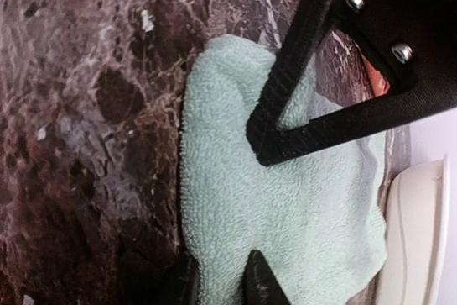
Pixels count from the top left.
> What is the depth value of the white basin @ x=418, y=197, in inches?
10.4 inches
> If the hand keeps moving straight where it points, how far until the fingertips are level with the towel @ x=307, y=209, in inches?
1.3 inches
> Do we move right or left to line up with the towel @ x=307, y=209?
Right
> sideways move needed to align with the white basin @ x=418, y=197, in inches?
Right by 8.8 inches
